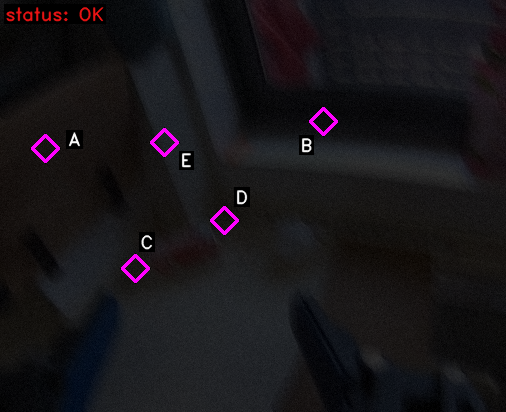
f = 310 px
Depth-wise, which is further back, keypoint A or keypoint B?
keypoint B
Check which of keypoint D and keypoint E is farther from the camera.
keypoint D
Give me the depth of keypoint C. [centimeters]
52.3 centimetres
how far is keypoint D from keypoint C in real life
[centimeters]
19.1 centimetres
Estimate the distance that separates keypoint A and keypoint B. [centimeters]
45.6 centimetres
